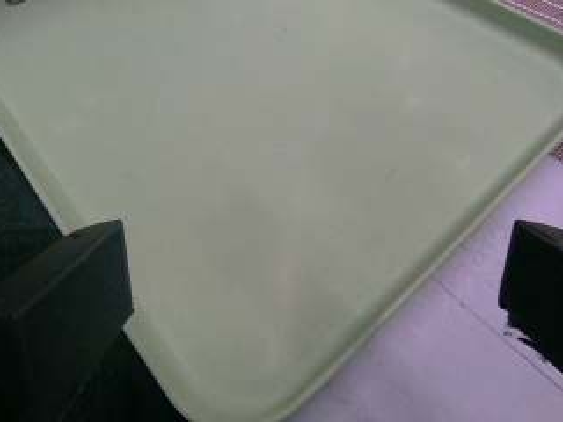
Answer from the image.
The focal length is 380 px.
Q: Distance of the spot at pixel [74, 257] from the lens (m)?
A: 0.071
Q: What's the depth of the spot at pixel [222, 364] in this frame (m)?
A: 0.159
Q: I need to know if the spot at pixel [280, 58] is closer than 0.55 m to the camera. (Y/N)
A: Y
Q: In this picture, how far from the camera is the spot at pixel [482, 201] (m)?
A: 0.179
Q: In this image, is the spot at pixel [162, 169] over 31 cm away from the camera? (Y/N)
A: N
